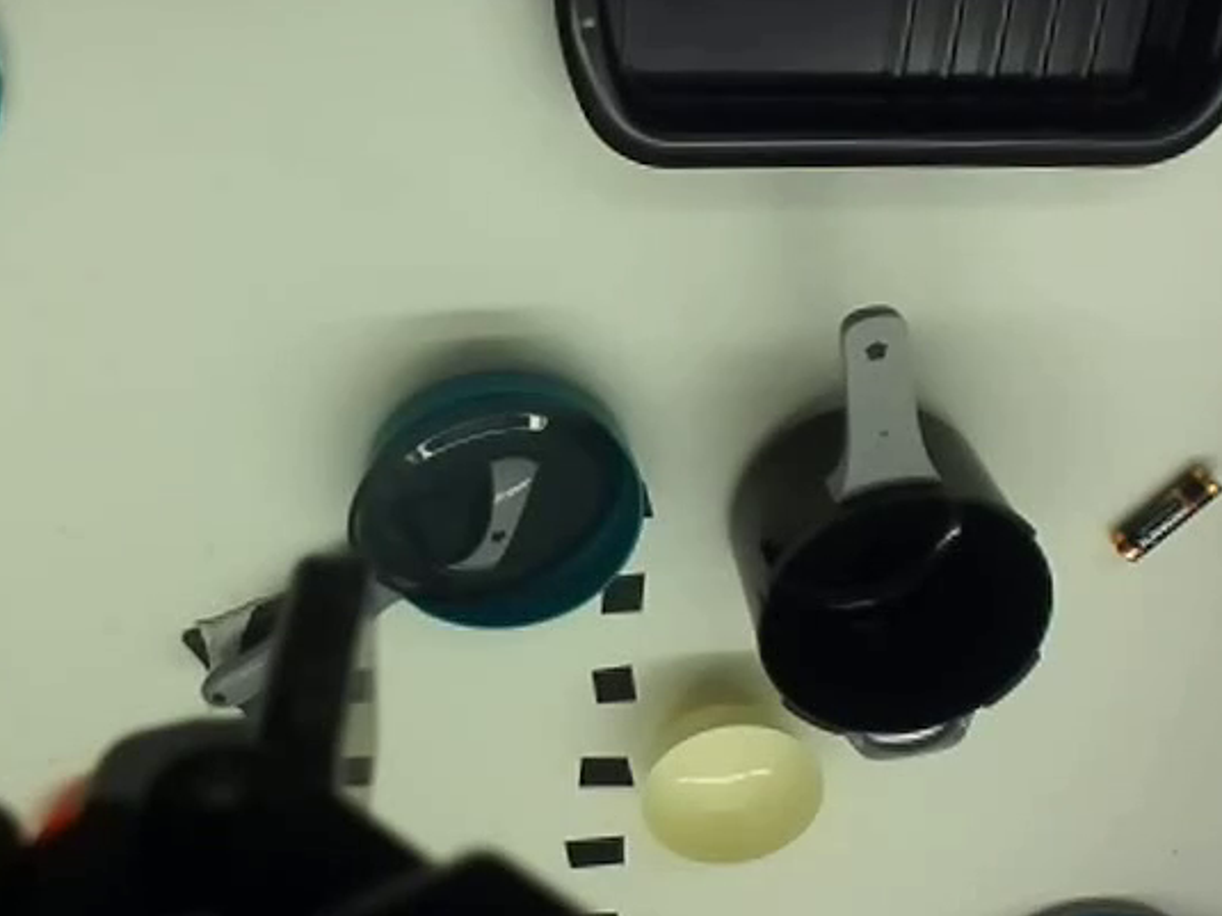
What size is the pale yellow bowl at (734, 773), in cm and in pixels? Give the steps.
Actual span ≈ 7.9 cm
Opposite edges: (645, 784), (821, 784)
Span in pixels = 821 − 645 = 176 px
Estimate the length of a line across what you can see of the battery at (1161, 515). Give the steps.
Actual span ≈ 5.0 cm
Opposite edges: (1118, 551), (1212, 474)
Span in pixels = √((1212 − 1118)² + (551 − 474)²) = 122 px
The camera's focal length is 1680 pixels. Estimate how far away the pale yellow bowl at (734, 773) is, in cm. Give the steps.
Depth = focal length × actual span ÷ span in pixels = 1680 × 7.9 ÷ 176 = 75.4 cm
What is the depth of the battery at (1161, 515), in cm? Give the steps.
Depth = focal length × actual span ÷ span in pixels = 1680 × 5.0 ÷ 122 = 68.9 cm
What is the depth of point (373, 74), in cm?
60.2
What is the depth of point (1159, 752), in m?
0.80
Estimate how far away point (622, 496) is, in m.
0.67
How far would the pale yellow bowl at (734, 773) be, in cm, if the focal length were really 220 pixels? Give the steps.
Depth = focal length × actual span ÷ span in pixels = 220 × 7.9 ÷ 176 = 9.9 cm
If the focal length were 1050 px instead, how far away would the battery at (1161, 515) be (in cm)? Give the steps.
Depth = focal length × actual span ÷ span in pixels = 1050 × 5.0 ÷ 122 = 43.0 cm
